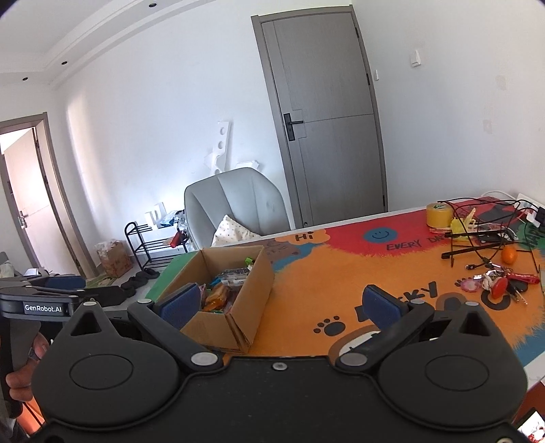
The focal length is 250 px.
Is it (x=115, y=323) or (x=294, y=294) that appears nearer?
(x=115, y=323)

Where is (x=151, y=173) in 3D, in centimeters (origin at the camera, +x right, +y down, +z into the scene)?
(-122.9, -48.7, 218.5)

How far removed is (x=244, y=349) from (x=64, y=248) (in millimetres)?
3160

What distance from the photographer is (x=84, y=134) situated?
2.008m

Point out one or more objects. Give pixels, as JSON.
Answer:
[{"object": "small orange fruit", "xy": [509, 255]}]

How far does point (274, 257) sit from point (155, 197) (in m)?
2.024

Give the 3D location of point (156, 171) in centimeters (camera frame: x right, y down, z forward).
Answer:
(-116.4, -50.4, 217.6)

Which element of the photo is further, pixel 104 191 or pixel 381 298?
pixel 104 191

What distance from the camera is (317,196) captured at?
225.8 centimetres

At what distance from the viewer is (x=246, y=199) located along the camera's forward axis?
4.042 feet

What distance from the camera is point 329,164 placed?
2141mm

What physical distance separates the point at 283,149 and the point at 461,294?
1.909 m

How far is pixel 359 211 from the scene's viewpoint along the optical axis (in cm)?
230.2

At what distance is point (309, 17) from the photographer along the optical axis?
5.355 feet

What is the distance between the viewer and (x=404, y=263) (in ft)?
1.717

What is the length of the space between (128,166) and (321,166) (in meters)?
1.855

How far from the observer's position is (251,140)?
2075mm

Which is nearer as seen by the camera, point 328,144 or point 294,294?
point 294,294
